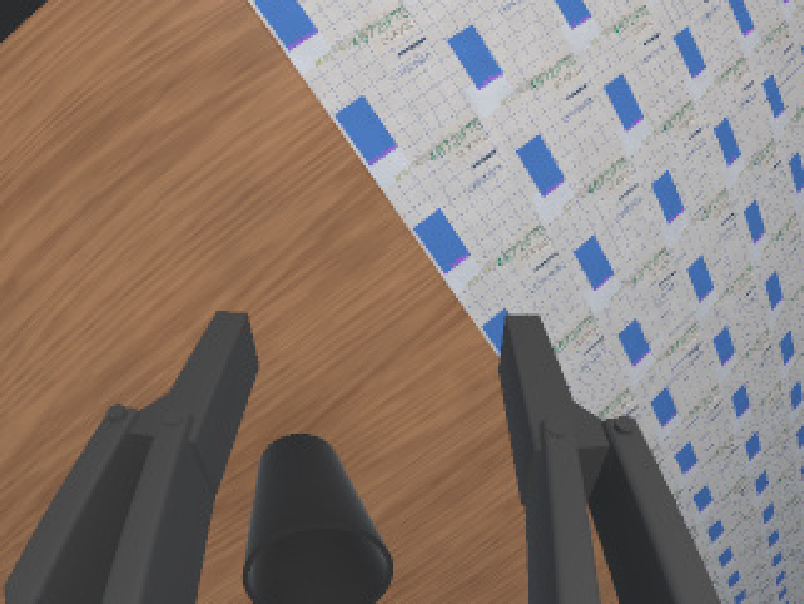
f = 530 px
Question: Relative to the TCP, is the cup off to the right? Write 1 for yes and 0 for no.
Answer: 0

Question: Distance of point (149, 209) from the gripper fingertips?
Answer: 16.1 cm.

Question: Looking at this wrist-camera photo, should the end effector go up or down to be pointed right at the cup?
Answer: Down.

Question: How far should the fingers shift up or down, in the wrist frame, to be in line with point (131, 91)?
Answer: 5.3 cm up.

